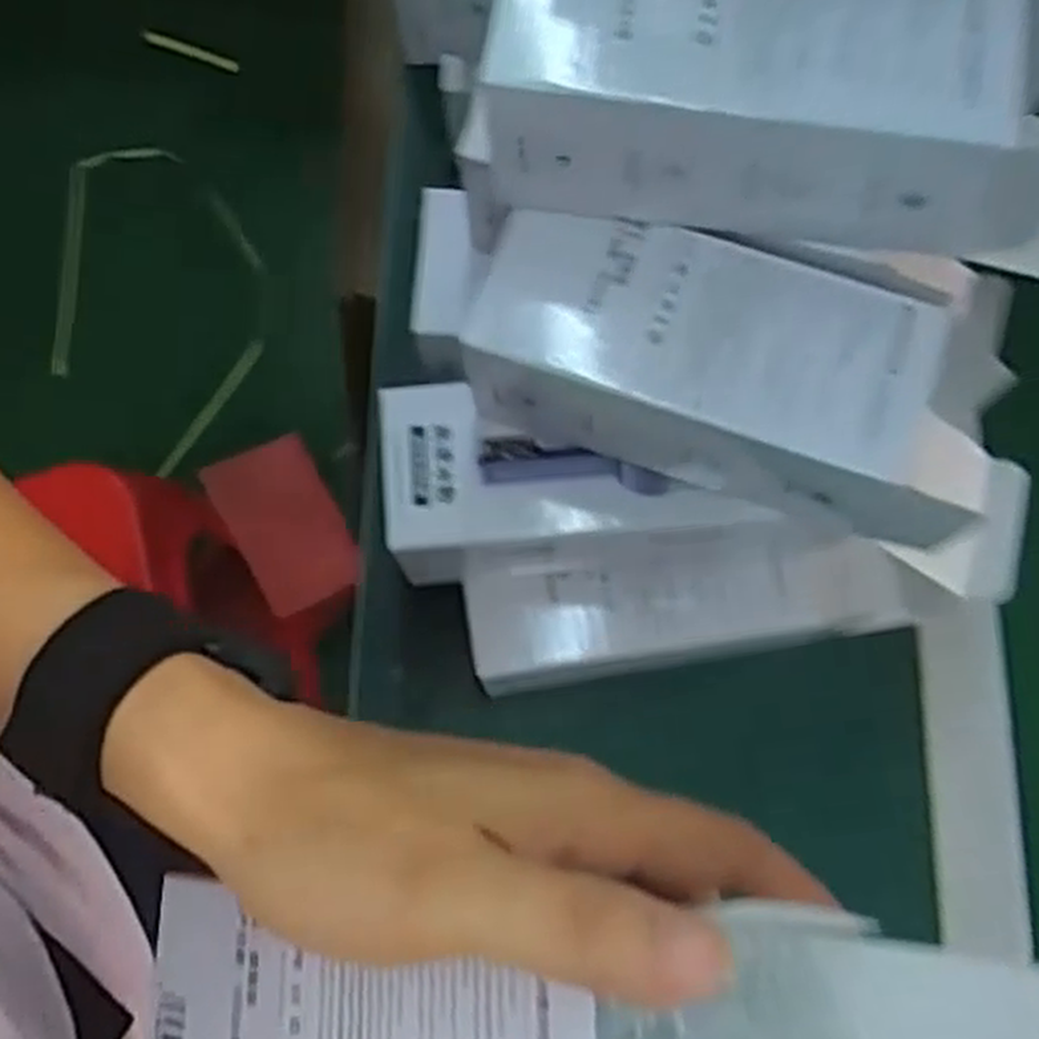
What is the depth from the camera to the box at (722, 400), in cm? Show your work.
Edge pixels: (474, 302), (987, 455)
True size across the line of sight ≈ 20.4 cm
Size in pixels = √((987 − 474)² + (455 − 302)²) = 535 px
Focal length ≈ 1050 px
Depth = focal length × true size / size in pixels = 1050 × 20.4 / 535 = 40.0 cm
